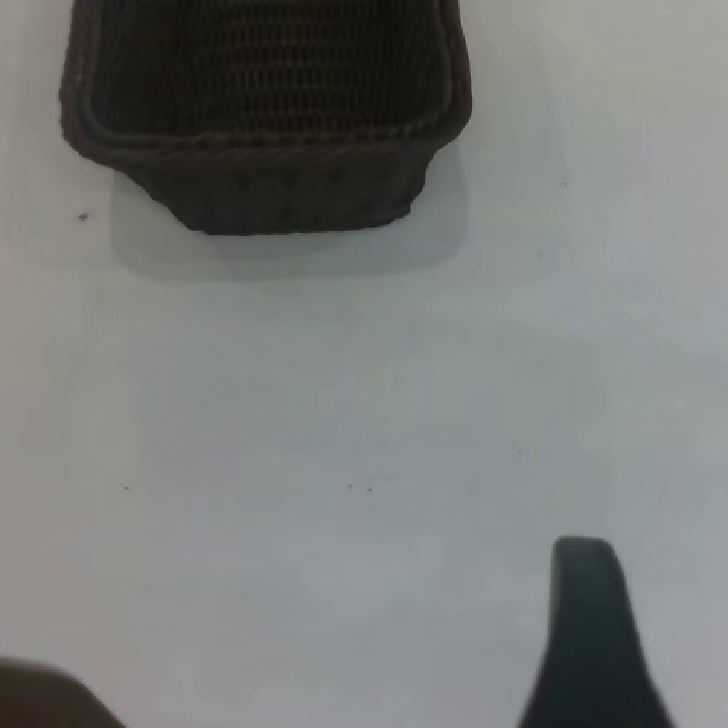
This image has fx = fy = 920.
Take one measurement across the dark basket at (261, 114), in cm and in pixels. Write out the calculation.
Real size ≈ 18.7 cm
Edge pixels: (63, 117), (468, 117)
Apparent size = 468 - 63 = 405 px
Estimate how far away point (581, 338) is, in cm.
50.7
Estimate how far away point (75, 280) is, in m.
0.508
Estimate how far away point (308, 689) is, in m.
0.407
